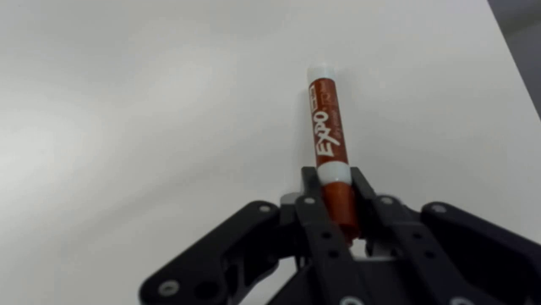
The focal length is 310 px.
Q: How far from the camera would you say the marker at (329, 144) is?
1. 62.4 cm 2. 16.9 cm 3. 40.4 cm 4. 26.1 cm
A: 2
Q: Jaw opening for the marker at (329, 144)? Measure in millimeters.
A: 16 mm
